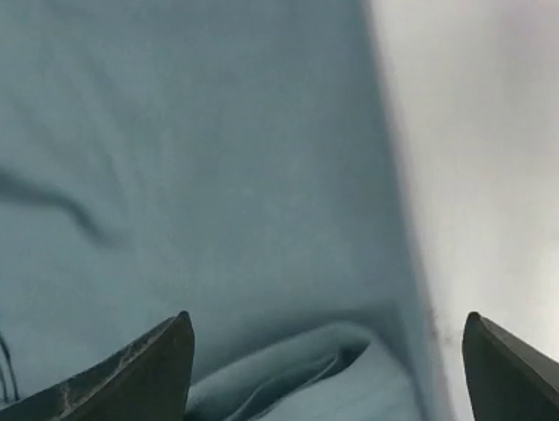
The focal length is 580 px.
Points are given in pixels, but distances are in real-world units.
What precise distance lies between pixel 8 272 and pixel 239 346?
12.0cm

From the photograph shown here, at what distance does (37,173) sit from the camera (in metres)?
0.264

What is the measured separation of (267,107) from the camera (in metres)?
0.220

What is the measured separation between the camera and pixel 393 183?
20.7cm

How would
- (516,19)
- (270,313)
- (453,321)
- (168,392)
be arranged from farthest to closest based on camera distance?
1. (270,313)
2. (453,321)
3. (516,19)
4. (168,392)

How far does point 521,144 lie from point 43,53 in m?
0.195

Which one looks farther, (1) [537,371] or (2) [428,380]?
(2) [428,380]

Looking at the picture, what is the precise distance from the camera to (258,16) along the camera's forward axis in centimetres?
21.7

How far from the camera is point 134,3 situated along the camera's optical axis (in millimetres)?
235

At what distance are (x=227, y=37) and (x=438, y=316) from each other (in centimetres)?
13.0

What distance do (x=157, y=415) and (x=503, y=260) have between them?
132 millimetres

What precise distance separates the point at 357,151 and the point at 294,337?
0.078m

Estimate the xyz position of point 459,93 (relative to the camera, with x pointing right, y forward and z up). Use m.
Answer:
(0.061, 0.194, 0.040)

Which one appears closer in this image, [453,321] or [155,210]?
[453,321]

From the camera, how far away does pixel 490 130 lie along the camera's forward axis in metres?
0.192

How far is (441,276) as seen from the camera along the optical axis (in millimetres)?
205

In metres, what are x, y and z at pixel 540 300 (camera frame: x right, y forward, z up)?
(0.092, 0.193, -0.031)

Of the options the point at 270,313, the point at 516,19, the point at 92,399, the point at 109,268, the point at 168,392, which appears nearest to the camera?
the point at 92,399

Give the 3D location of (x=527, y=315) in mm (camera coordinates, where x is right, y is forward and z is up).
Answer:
(88, 195, -37)

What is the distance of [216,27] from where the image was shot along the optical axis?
22.3cm

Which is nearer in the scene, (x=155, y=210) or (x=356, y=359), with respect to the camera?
(x=356, y=359)

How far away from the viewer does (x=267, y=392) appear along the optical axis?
236 millimetres

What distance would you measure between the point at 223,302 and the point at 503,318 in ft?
0.365
